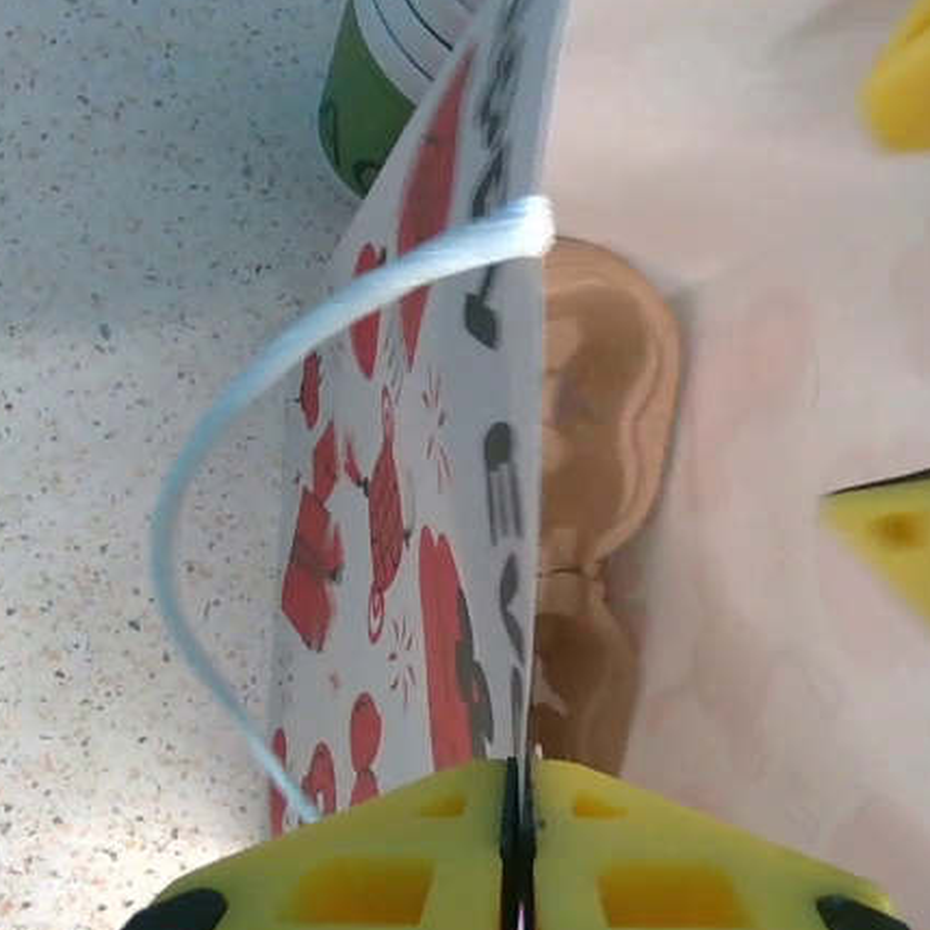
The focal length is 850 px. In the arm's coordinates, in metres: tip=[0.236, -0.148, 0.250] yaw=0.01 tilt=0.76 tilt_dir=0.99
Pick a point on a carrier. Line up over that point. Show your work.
Carrier: at (605, 386)
Where the gripper would land: (211, 668)
Error right in the image ≈ 0.108 m
Error up in the image ≈ 0.095 m
Image right, in the arm's axes = (cos(yaw), sin(yaw)) = (cos(0.01), sin(0.01)) = (1.000, 0.010)
Image up, in the arm's axes = (-sin(yaw), cos(yaw)) = (-0.010, 1.000)
Move = error right × image right + error up × image up = 0.108 × (1.000, 0.010) + 0.095 × (-0.010, 1.000) = (0.107, 0.096) m
New position = tip + move = (0.236, -0.148) + (0.107, 0.096) = (0.343, -0.052) m
Distance to move = √(0.107² + 0.096²) = 0.144 m
Lined up to begin with (within 0.02 m)? 0.144 ≥ 0.02, so no
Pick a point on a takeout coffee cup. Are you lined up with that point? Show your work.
Takeout coffee cup: at (356, 115)
Where the gripper would land: (211, 668)
Error right in the image ≈ 0.029 m
Error up in the image ≈ 0.189 m
Image right, in the arm's axes = (cos(yaw), sin(yaw)) = (cos(0.01), sin(0.01)) = (1.000, 0.010)
Image up, in the arm's axes = (-sin(yaw), cos(yaw)) = (-0.010, 1.000)
Move = error right × image right + error up × image up = 0.029 × (1.000, 0.010) + 0.189 × (-0.010, 1.000) = (0.027, 0.189) m
New position = tip + move = (0.236, -0.148) + (0.027, 0.189) = (0.263, 0.041) m
Distance to move = √(0.027² + 0.189²) = 0.191 m
Lined up (within 0.02 m)? 0.191 ≥ 0.02, so no
